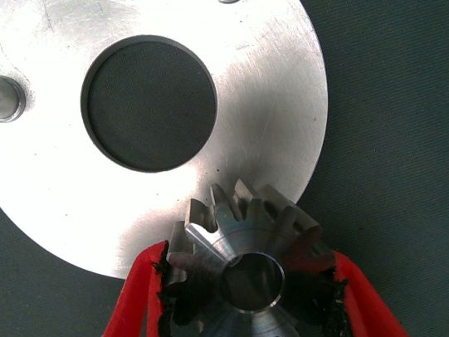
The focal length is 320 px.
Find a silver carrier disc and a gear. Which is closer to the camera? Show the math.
Silver carrier disc: pixel (42, 29), depth ≈ 11.2 cm
Gear: pixel (251, 261), depth ≈ 8.1 cm
Compare the depths: 8.1 < 11.2
Closer: gear
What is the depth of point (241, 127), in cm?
12.2
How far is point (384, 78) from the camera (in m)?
0.130
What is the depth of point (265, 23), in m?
0.117
